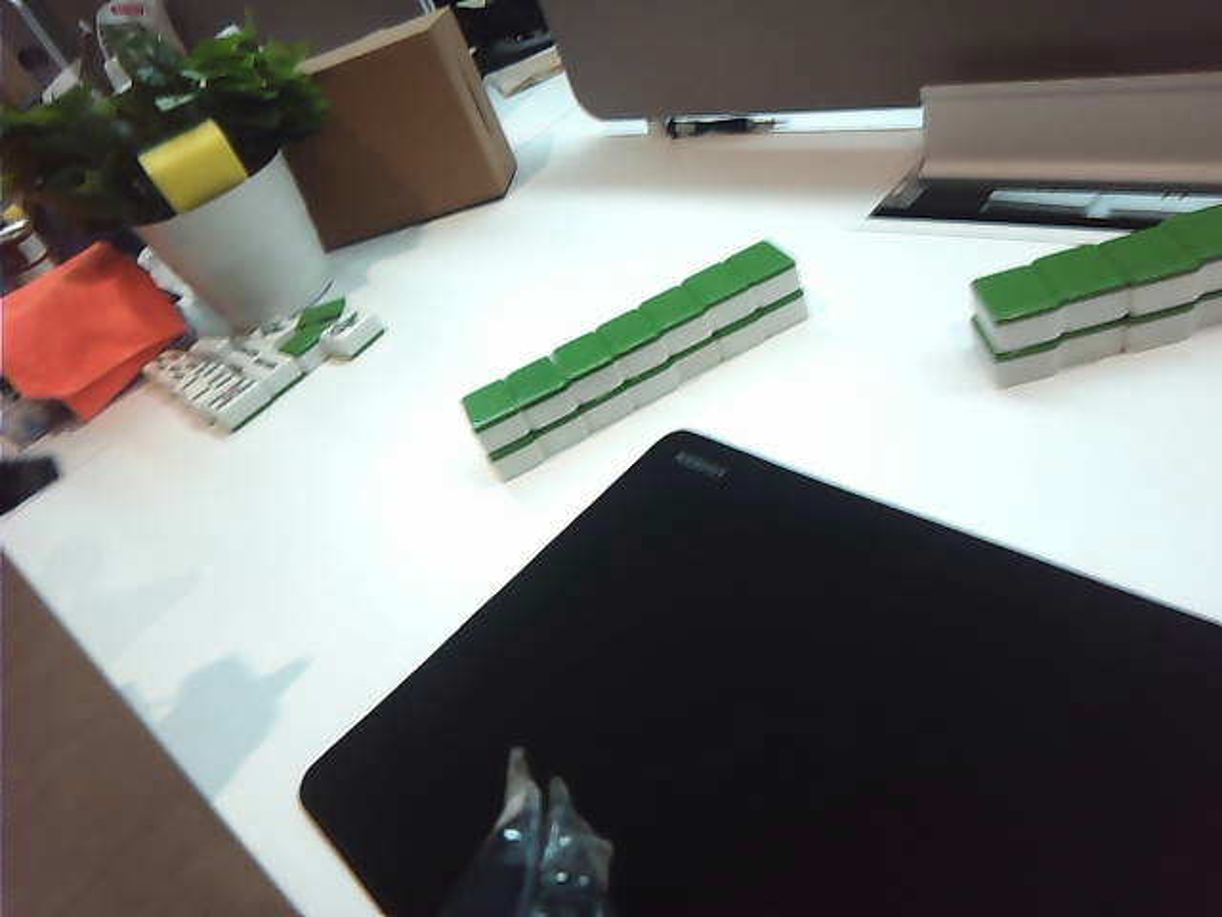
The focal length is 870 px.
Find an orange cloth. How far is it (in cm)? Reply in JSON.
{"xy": [75, 325], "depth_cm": 81.6}
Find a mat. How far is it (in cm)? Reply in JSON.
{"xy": [823, 690], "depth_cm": 36.4}
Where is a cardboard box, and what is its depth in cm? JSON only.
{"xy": [401, 125], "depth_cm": 88.4}
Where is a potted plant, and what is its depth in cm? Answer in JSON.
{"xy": [245, 239], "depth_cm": 78.7}
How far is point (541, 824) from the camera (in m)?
0.088
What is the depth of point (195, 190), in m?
0.744
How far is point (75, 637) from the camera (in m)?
0.587
